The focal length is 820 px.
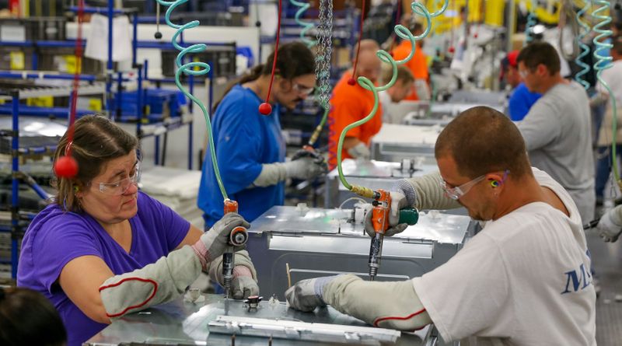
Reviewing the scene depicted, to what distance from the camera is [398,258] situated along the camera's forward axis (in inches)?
108

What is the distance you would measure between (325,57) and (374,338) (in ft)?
3.13

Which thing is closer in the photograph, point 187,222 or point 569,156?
point 187,222

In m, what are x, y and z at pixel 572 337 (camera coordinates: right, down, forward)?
(0.64, 0.40, 2.00)

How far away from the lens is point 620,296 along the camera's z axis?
5703 mm

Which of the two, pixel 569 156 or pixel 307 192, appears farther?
pixel 307 192

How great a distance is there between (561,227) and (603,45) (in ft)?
7.48

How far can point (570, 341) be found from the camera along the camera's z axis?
2.00m

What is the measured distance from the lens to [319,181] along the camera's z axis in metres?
7.82

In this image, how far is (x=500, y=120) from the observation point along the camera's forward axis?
6.60ft

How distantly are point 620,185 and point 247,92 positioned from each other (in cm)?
166

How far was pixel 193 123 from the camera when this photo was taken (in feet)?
25.3

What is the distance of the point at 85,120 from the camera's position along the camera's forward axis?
7.75 feet

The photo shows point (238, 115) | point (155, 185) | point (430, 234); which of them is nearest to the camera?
point (430, 234)

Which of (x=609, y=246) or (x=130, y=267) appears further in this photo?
(x=609, y=246)

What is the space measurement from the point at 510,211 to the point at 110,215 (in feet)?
3.61

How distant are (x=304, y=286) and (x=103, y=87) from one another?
414cm

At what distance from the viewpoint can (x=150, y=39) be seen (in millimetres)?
7945

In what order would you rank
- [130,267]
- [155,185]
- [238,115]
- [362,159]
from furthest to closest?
[155,185] → [362,159] → [238,115] → [130,267]

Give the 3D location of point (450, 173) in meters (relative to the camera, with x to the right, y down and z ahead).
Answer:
(0.34, 0.00, 2.02)

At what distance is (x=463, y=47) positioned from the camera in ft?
27.0

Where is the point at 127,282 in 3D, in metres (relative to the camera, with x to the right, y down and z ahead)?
(-0.46, 0.28, 2.07)

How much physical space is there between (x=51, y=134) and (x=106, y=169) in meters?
2.75
